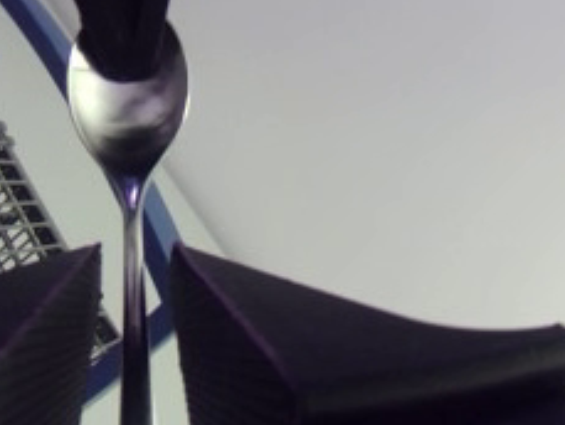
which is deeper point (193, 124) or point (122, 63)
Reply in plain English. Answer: From the camera's viewpoint, the farther of point (193, 124) and point (122, 63) is point (193, 124).
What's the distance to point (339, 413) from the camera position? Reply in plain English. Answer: The estimated depth of point (339, 413) from the camera is 4.4 cm.
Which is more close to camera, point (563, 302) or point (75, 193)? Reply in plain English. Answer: Between point (563, 302) and point (75, 193), the lens is nearest to point (75, 193).
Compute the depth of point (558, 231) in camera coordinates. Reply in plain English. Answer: The camera sees point (558, 231) at a depth of 70.5 cm.
